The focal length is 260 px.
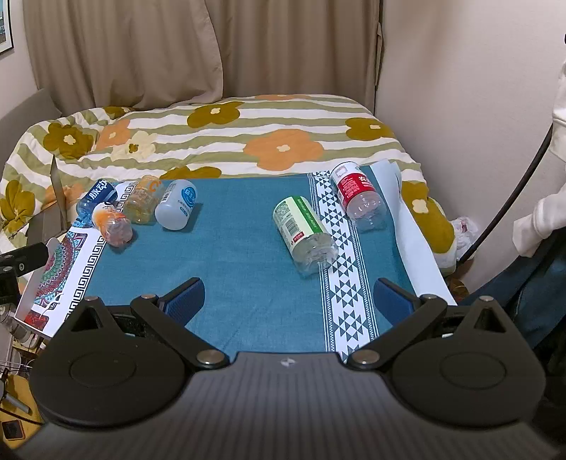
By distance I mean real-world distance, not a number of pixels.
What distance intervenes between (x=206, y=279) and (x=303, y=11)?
4.673ft

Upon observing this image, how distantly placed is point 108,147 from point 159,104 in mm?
500

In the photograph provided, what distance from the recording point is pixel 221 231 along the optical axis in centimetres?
43.2

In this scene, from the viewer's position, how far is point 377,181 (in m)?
0.52

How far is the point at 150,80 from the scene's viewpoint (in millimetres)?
1265

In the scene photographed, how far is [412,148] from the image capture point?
1.09 m

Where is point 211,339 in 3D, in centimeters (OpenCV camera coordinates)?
(-9.5, 15.5, 30.2)

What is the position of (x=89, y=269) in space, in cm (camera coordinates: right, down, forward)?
(-35.1, 9.2, 36.8)

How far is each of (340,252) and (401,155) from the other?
60.6cm

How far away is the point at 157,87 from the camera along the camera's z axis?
1302 mm

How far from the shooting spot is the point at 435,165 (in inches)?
36.31

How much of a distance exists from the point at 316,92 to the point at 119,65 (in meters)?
1.24

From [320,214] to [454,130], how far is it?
2.316 ft

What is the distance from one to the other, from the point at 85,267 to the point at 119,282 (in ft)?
0.32

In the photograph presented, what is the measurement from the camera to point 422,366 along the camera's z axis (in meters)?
0.05

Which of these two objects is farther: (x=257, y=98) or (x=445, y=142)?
(x=257, y=98)

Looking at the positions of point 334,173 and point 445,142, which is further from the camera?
point 445,142

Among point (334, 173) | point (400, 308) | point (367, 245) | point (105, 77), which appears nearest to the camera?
point (400, 308)

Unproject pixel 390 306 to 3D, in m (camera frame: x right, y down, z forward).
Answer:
(0.048, 0.041, 0.109)

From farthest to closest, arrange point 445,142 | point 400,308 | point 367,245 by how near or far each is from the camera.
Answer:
1. point 445,142
2. point 367,245
3. point 400,308

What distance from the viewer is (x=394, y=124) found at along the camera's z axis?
1218mm

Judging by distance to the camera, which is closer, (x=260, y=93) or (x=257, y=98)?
(x=257, y=98)

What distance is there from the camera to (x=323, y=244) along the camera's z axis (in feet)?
1.16
